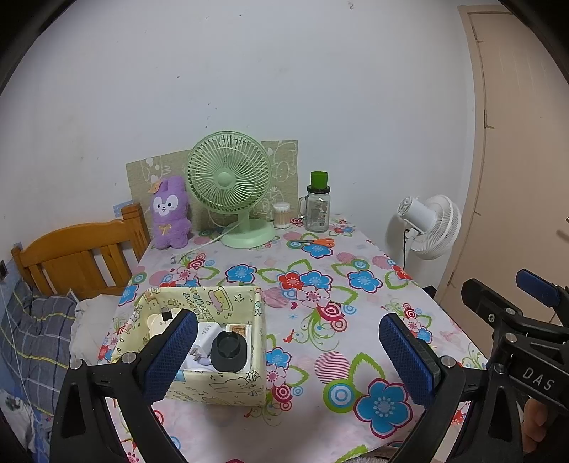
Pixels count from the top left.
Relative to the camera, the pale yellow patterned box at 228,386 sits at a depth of 7.9 in.
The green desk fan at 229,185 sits 19.1 in from the camera.
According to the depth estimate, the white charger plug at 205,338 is 11.6 in from the camera.
